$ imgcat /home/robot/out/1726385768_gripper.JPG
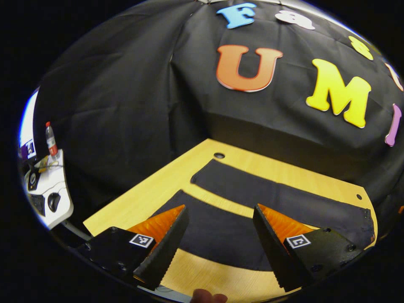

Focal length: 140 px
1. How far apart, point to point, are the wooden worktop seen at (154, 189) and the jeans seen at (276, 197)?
The wooden worktop seen at (154, 189) and the jeans seen at (276, 197) are 378 mm apart.
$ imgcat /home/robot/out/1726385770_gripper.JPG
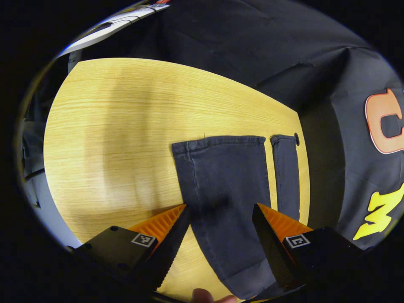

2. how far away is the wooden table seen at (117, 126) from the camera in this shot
Measured from the camera, the wooden table seen at (117, 126) is 127 mm away.
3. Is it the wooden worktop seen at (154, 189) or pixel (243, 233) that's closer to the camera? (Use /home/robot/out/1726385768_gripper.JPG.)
In the depth comparison of the wooden worktop seen at (154, 189) and pixel (243, 233), the closer one is pixel (243, 233).
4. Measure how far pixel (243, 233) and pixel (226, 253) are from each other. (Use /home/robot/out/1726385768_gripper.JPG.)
Measured point to point, pixel (243, 233) and pixel (226, 253) are 73 mm apart.
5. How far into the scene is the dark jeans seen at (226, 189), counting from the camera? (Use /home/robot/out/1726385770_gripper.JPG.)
The range from the camera to the dark jeans seen at (226, 189) is 188 mm.
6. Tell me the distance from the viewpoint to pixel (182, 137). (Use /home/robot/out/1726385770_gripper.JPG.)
The range from the camera to pixel (182, 137) is 170 mm.
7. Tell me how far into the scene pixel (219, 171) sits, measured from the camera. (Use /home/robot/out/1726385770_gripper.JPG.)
The distance between the lens and pixel (219, 171) is 188 mm.
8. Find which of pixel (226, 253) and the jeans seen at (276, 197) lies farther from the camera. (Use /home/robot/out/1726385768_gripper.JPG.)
Of pixel (226, 253) and the jeans seen at (276, 197), the one farther from the camera is the jeans seen at (276, 197).
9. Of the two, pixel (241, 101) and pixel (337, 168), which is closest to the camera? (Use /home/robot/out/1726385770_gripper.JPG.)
The nearer to the camera, of pixel (241, 101) and pixel (337, 168), is pixel (241, 101).
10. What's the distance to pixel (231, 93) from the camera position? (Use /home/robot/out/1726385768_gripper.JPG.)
Measured from the camera, pixel (231, 93) is 557 mm away.
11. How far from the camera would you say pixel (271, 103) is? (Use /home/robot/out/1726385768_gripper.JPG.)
The camera is separated from pixel (271, 103) by 491 mm.
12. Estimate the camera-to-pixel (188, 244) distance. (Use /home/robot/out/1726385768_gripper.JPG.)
The estimated depth of pixel (188, 244) from the camera is 219 mm.
